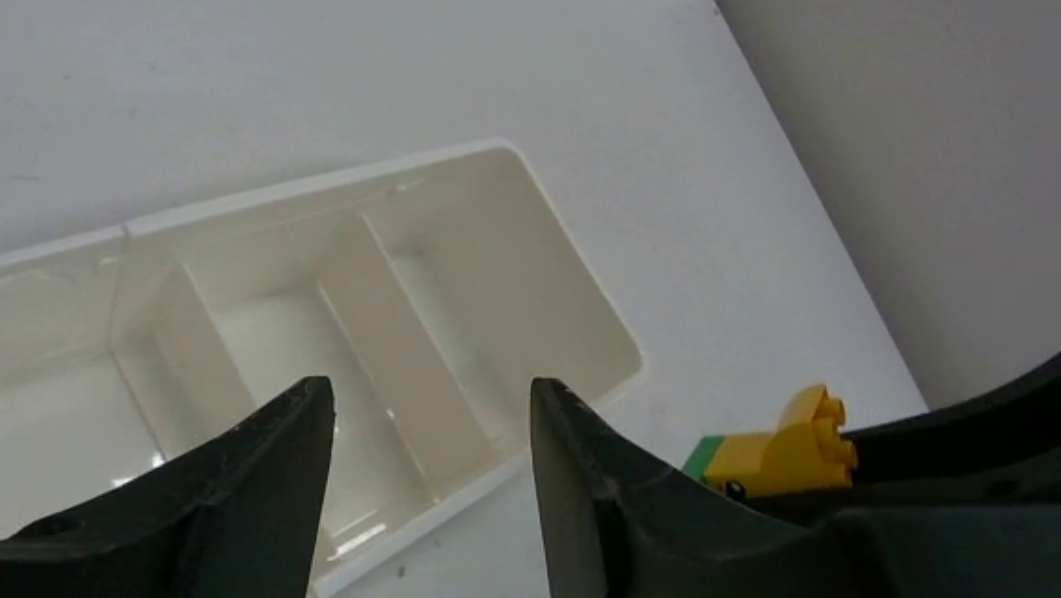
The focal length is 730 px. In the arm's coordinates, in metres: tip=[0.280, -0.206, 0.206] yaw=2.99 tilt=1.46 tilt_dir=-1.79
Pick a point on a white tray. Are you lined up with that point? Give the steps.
White tray: pixel (45, 373)
Spot straight below the gripper: (215, 576)
Error right in the picture ~ -0.082 m
Error up in the picture ~ 0.069 m
Picture right, in the arm's axes = (cos(yaw), sin(yaw)) = (cos(2.99), sin(2.99)) = (-0.989, 0.151)
Picture up, in the arm's axes = (-sin(yaw), cos(yaw)) = (-0.151, -0.989)
Move = error right * picture right + error up * picture up = -0.082 * (-0.989, 0.151) + 0.069 * (-0.151, -0.989) = (0.071, -0.081) m
Target = tip + move = (0.280, -0.206) + (0.071, -0.081) = (0.351, -0.287) m
Distance to move = sqrt(0.071**2 + (-0.081)**2) = 0.108 m
Lined up (within 0.02 m)? 0.108 >= 0.02, so no
